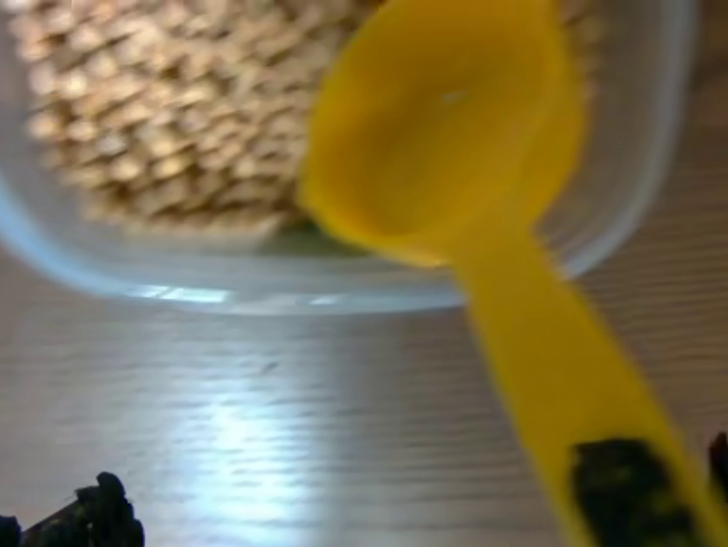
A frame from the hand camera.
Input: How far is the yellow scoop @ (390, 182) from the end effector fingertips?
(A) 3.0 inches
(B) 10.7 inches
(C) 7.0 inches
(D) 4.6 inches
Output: A
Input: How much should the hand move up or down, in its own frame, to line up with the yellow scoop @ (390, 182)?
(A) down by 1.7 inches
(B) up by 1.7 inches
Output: B
